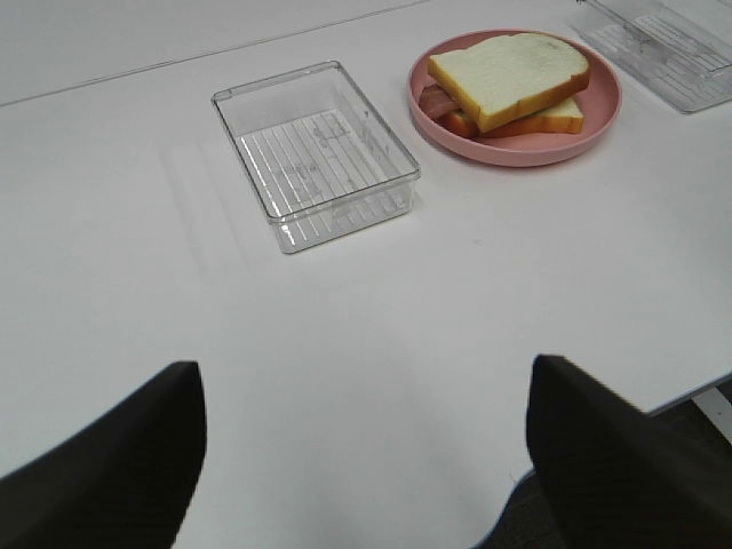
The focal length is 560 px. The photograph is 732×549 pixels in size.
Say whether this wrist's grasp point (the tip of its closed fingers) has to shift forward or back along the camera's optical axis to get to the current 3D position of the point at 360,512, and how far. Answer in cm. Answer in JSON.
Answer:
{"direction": "forward", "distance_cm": 21.8}

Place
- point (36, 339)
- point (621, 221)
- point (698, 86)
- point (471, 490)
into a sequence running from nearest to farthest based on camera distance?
1. point (471, 490)
2. point (36, 339)
3. point (621, 221)
4. point (698, 86)

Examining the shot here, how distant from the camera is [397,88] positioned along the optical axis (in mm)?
624

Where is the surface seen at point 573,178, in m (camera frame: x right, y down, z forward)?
(0.193, -0.065, 0.522)

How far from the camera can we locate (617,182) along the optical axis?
0.517m

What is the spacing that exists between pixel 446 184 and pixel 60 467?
1.541ft

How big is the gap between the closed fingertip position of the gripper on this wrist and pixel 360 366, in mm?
286

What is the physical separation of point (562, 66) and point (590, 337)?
0.274 m

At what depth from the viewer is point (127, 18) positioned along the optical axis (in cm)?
74.5

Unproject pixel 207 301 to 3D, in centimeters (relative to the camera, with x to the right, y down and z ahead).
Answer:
(-12.3, 4.1, 44.5)

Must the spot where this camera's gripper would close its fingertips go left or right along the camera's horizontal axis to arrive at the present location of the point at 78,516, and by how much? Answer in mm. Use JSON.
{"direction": "left", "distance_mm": 35}

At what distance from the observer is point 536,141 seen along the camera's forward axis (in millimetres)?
550

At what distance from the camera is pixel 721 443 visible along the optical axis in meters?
1.011

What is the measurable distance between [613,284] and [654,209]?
0.098m

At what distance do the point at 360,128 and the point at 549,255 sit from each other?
221 mm

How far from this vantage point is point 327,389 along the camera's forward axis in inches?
15.43

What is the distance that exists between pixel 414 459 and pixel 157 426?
29.1 cm

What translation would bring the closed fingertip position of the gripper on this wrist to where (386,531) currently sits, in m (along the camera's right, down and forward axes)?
(0.013, 0.133, 0.211)

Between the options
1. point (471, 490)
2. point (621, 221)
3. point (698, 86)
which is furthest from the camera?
point (698, 86)

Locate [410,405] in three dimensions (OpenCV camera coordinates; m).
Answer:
(0.031, 0.105, 0.383)

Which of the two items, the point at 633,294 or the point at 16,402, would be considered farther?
the point at 633,294

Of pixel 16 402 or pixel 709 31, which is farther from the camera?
pixel 709 31

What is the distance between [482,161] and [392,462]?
11.62 inches

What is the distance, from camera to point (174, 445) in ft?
0.335

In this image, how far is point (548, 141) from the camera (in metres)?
0.549

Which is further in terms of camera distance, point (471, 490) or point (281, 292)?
point (281, 292)

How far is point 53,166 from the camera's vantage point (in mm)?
557
